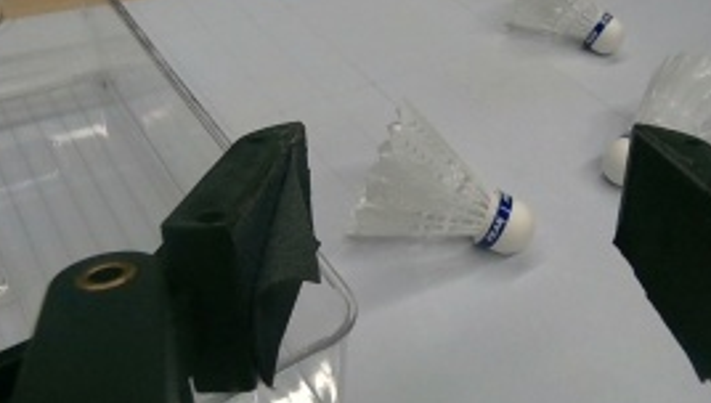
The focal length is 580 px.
The tray @ (x=181, y=96) is at a depth of 20.2cm.
The point at (x=112, y=316) is at a depth of 7.1cm.
The point at (x=107, y=218) is at a depth of 26.3cm.
